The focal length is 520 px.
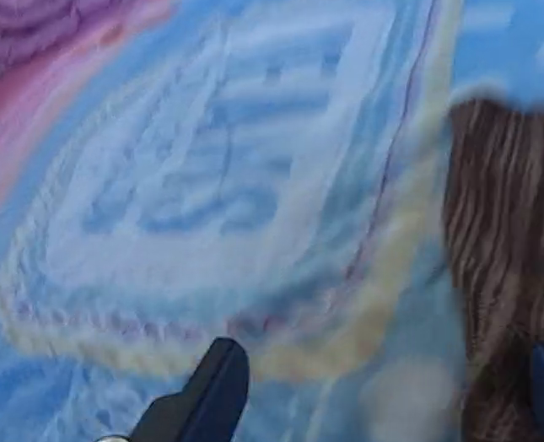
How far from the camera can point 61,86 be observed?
1.771ft

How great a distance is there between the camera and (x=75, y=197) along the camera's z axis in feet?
1.088

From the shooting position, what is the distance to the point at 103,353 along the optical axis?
210 mm

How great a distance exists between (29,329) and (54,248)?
6.3 cm

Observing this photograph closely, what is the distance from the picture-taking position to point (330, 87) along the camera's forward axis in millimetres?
269

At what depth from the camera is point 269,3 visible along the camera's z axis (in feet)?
1.354

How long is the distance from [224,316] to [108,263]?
9.6 centimetres

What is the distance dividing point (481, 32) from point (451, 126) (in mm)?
85

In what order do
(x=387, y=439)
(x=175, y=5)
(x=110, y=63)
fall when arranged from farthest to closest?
1. (x=175, y=5)
2. (x=110, y=63)
3. (x=387, y=439)

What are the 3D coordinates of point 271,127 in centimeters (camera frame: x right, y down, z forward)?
(-0.1, -4.9, 26.9)

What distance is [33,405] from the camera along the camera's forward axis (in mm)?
209

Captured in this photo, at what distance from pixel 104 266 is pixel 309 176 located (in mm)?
117

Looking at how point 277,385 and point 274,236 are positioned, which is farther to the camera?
point 274,236

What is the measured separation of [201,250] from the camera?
0.747 ft

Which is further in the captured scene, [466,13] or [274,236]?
[466,13]

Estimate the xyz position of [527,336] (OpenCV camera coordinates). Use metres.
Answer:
(0.066, 0.031, 0.121)

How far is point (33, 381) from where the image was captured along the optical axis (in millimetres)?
220

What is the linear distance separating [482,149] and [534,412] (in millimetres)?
106

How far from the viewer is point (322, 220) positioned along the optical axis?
7.97 inches

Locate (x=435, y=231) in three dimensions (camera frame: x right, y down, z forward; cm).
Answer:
(5.6, 0.4, 17.2)

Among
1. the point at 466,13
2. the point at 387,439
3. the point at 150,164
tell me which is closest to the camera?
the point at 387,439

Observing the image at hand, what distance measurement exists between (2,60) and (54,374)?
88.3cm

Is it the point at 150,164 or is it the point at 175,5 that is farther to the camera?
the point at 175,5
